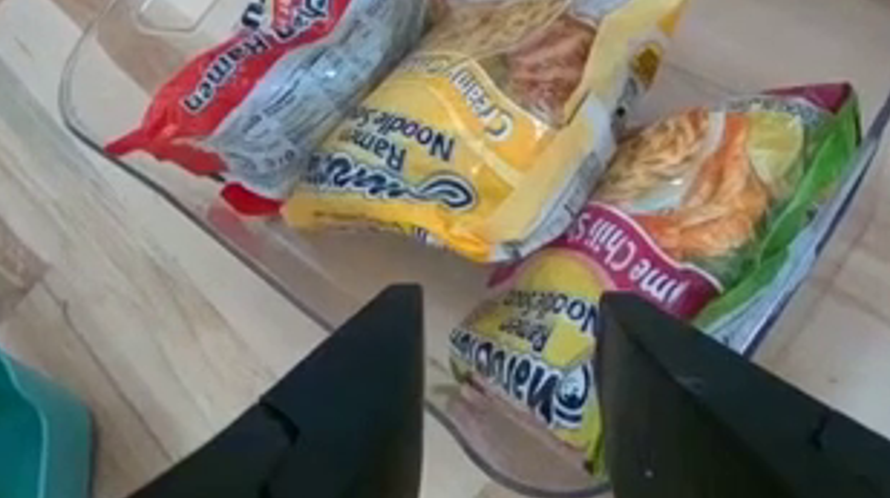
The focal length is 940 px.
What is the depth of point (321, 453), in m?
0.066
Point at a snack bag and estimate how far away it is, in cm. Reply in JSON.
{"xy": [462, 162], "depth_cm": 29.0}
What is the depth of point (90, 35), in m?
0.515
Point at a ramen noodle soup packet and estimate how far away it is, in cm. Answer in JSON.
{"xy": [718, 182], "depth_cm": 24.5}
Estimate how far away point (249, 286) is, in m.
0.401
